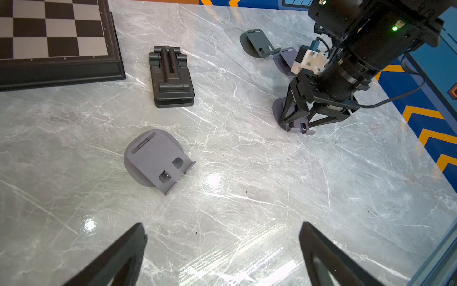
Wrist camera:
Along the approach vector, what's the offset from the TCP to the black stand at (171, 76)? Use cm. 22.6 cm
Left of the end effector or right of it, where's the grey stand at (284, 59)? right
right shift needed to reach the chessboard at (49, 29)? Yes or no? no
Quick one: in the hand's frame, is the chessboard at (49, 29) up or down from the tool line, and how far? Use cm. up by 11.9 cm
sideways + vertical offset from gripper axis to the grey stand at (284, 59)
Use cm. right by 15.3 cm / up by 7.7 cm
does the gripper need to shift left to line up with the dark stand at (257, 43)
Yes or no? no
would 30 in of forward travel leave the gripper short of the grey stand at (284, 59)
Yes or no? no
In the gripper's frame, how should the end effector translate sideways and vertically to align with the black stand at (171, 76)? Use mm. left by 87 mm / up by 56 mm
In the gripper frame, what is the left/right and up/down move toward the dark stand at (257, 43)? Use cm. right by 8.4 cm / up by 11.0 cm
